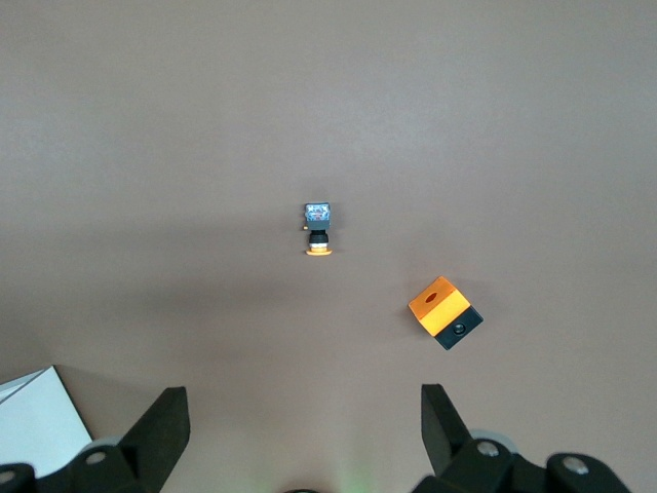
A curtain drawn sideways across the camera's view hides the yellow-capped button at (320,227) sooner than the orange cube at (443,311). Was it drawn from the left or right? left
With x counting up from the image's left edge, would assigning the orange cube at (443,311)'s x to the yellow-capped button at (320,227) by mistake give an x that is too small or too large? too large
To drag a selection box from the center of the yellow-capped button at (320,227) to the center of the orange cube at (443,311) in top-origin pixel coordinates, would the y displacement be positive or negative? positive
